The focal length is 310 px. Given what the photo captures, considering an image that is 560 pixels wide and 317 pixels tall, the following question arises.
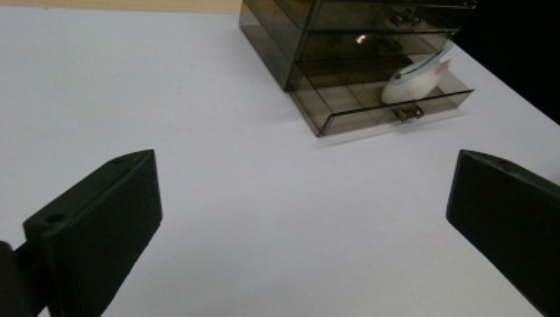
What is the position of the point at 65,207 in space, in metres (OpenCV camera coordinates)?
(-0.043, 0.010, 0.063)

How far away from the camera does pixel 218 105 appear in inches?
11.40

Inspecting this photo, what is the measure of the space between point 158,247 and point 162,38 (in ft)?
0.79

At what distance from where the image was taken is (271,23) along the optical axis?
1.067 ft

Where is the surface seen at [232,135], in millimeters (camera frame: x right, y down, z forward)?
(-41, -20, 269)

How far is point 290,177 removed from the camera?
256 millimetres

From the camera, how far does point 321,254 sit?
219 millimetres

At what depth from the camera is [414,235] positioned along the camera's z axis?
25.1cm

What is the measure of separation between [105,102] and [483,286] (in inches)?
13.22

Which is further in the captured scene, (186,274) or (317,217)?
(317,217)

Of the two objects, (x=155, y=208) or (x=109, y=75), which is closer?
(x=155, y=208)

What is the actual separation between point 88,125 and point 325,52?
22.1cm

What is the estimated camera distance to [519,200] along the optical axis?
7.4cm

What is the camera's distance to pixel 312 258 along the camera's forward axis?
0.705 feet

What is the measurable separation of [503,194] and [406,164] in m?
0.24

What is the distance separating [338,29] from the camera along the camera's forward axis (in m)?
0.29

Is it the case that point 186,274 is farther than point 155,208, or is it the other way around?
point 186,274

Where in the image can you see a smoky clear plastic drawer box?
(353,30)
